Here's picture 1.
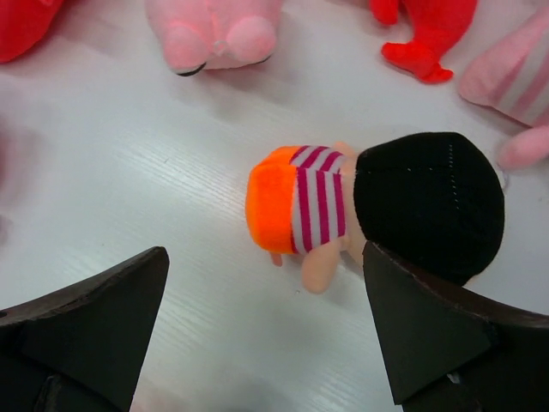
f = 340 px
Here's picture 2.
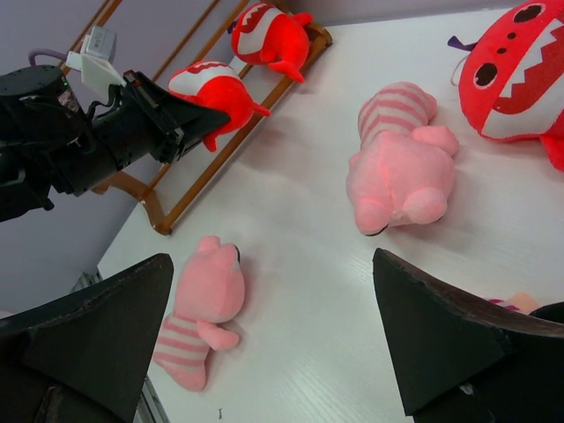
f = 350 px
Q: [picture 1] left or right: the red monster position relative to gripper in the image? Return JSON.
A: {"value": "right"}
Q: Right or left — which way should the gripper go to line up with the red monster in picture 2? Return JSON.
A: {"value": "right"}
